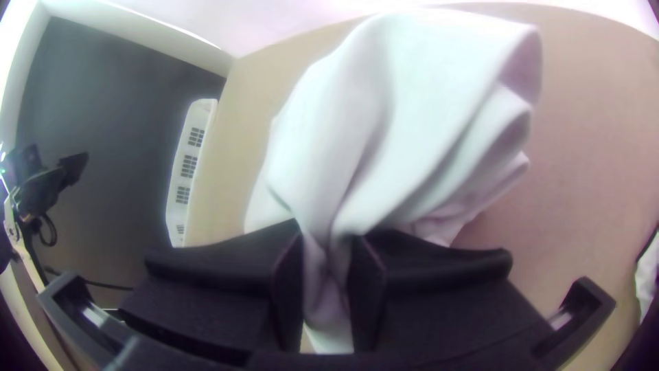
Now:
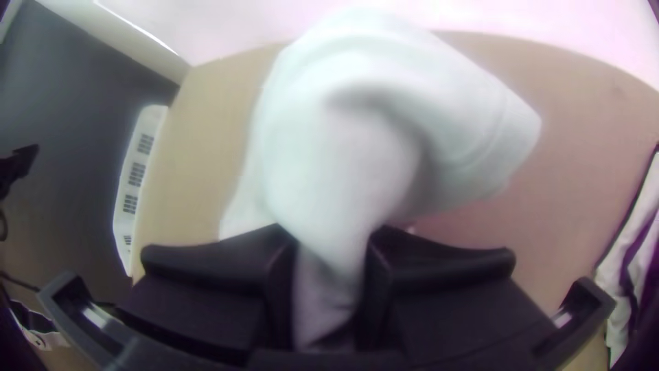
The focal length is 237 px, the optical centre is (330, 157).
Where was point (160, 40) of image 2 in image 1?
[200, 37]
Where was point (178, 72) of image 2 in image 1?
[223, 65]
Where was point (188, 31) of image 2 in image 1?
[228, 26]
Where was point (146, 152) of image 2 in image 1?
[197, 145]
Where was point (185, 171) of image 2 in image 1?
[234, 160]
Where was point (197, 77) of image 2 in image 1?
[242, 68]
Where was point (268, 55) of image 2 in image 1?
[310, 41]
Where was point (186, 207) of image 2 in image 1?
[236, 196]
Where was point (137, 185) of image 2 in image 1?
[189, 176]
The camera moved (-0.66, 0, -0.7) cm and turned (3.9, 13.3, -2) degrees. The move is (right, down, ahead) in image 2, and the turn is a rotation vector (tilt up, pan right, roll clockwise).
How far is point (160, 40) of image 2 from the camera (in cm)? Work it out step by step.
In image 1: (200, 37)
Lens distortion: too large to triangulate
Depth ≈ 70.5 cm
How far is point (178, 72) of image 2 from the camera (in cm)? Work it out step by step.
In image 1: (223, 65)
Lens distortion: too large to triangulate
Depth ≈ 107.1 cm
